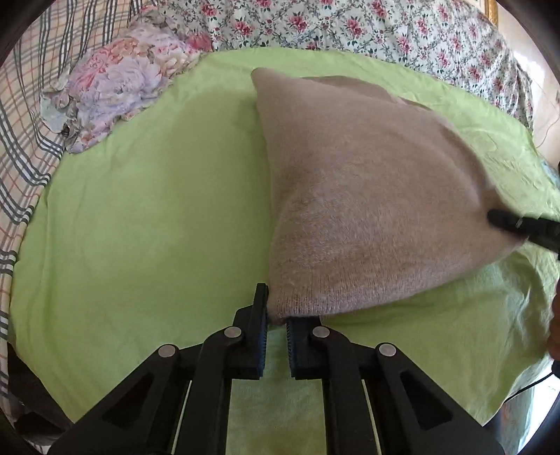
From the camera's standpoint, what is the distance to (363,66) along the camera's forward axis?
388 mm

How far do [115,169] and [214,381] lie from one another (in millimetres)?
288

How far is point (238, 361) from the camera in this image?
67 millimetres

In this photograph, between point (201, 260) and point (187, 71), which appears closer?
point (201, 260)

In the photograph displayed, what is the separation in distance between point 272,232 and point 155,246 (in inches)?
3.67

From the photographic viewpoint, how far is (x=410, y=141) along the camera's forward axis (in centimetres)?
15.6

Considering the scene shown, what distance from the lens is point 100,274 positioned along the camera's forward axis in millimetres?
134

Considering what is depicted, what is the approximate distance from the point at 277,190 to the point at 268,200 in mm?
38

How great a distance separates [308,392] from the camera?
3.70 inches

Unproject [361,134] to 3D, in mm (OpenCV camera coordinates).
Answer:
(66, -78, 146)

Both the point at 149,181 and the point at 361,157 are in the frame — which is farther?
the point at 149,181

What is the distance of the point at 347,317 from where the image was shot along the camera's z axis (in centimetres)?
12.1

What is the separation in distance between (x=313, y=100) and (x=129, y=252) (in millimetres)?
210

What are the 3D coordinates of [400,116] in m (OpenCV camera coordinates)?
(0.131, -0.125, 0.175)

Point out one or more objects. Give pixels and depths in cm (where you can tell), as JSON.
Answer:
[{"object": "folded tan fleece garment", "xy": [368, 209], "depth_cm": 11.4}, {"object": "crumpled floral cloth", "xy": [116, 94]}, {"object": "green sheet", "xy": [147, 217], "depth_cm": 16.8}, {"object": "rose-print cover", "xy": [350, 25]}]

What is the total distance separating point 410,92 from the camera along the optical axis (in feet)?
1.157

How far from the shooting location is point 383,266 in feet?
0.337

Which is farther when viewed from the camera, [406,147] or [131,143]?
[131,143]
